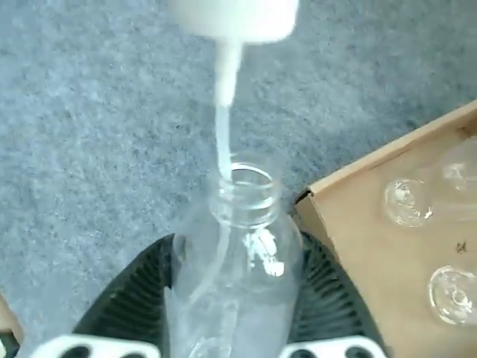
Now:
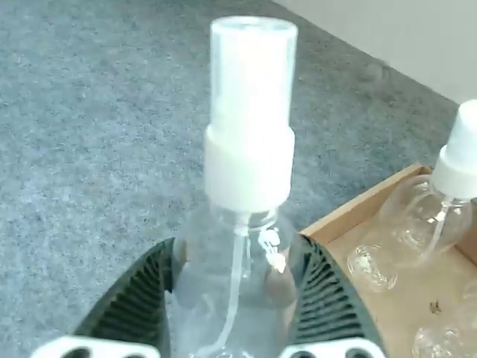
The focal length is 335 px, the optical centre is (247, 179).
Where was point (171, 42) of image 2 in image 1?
out of view
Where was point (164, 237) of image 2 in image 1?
[197, 148]
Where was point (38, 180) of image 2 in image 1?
[63, 70]
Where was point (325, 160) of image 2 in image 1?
[383, 69]
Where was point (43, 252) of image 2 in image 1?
[77, 153]
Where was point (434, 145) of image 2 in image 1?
out of view
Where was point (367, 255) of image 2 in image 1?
[406, 189]
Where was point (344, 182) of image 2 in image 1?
[400, 99]
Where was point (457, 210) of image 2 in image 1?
out of view
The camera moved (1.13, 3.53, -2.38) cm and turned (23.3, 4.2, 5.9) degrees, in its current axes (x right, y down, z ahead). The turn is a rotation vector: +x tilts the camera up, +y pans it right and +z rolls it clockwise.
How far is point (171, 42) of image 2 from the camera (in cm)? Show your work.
Same point in image 1: out of view, so can't triangulate
Depth by eye ≈ 40.8 cm
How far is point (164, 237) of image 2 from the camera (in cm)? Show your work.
Same point in image 1: (197, 148)
Lens distortion: small
Corrected for the turn = (197, 148) rotated by (-23.3, -4.2, -5.9) degrees = (172, 296)
Disparity in y = 296 - 237 = 59 px
Pixels from centre = 296 - 179 = 117 px
Depth = (focal length * move down - pixels from centre * move ahead) / disparity = (335 * 3.53 - 117 * (-2.38)) / 59 = (1182.55 - (-278.46)) / 59 = 1461.01 / 59 = 24.8 cm
